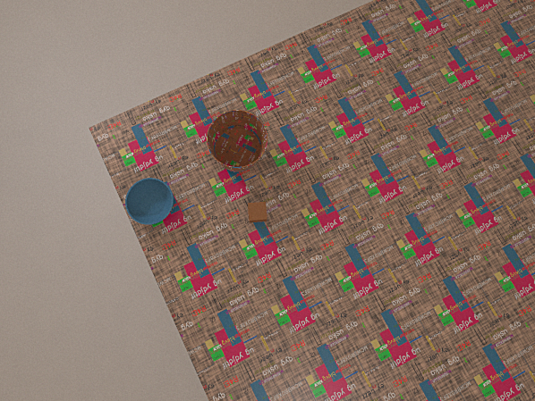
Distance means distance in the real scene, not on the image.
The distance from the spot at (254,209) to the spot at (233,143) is 17 cm.
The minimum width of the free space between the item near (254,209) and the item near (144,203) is 16 cm.
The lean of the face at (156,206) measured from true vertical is 90 degrees.
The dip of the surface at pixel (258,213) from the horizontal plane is 0 degrees.
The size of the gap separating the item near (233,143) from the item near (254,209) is 7 cm.
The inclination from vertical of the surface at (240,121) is 8 degrees.
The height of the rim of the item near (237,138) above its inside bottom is 8 cm.
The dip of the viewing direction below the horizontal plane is 79 degrees.
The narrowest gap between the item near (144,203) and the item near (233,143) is 12 cm.
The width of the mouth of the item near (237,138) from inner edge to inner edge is 12 cm.
